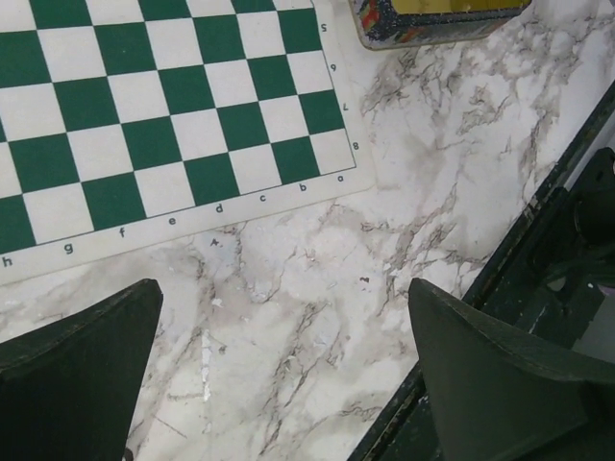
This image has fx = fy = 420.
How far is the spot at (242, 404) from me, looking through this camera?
32.4 centimetres.
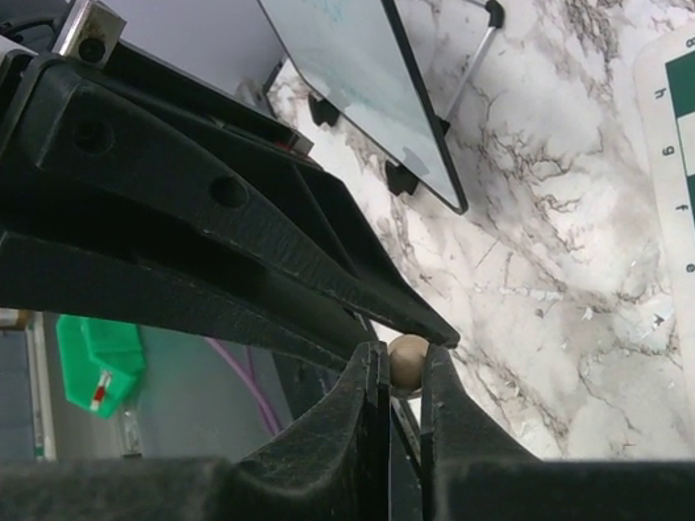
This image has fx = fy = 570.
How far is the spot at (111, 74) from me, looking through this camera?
16.5 centimetres.
